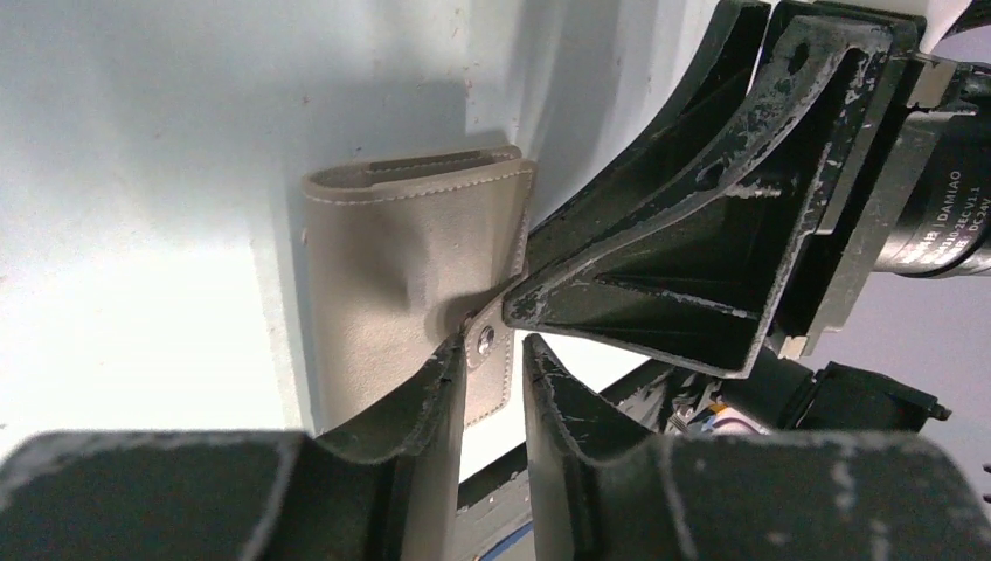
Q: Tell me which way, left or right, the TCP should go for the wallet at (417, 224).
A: left
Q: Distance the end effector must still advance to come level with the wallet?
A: 22 millimeters or so.
